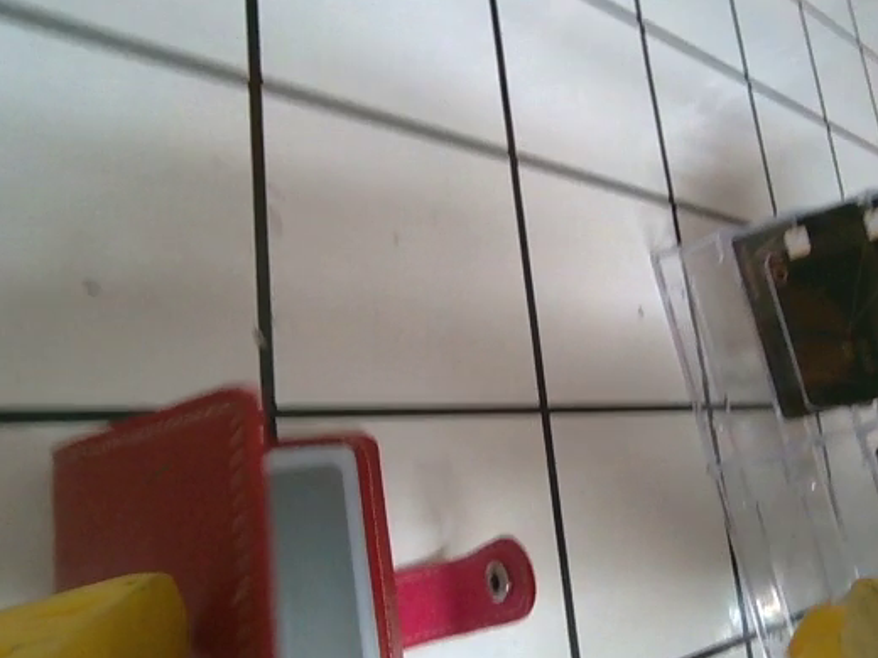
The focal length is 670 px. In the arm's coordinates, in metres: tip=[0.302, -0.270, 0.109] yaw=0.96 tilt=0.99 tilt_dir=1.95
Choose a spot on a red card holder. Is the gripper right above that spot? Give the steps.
Red card holder: at (129, 510)
Going straight down, the gripper lands at: (258, 597)
Gap right in the picture ≈ -0.041 m
Gap up in the picture ≈ 0.015 m
Picture right, in the arm's axes = (cos(yaw), sin(yaw)) = (cos(0.96), sin(0.96)) = (0.574, 0.819)
Picture up, in the arm's axes = (-sin(yaw), cos(yaw)) = (-0.819, 0.574)
Move = gap right * picture right + gap up * picture up = -0.041 * (0.574, 0.819) + 0.015 * (-0.819, 0.574) = (-0.036, -0.025) m
Goal = tip + move = (0.302, -0.270) + (-0.036, -0.025) = (0.266, -0.295) m
Length of the move = sqrt((-0.036)^2 + (-0.025)^2) = 0.044 m
Lined up (within 0.02 m)? 0.044 >= 0.02, so no
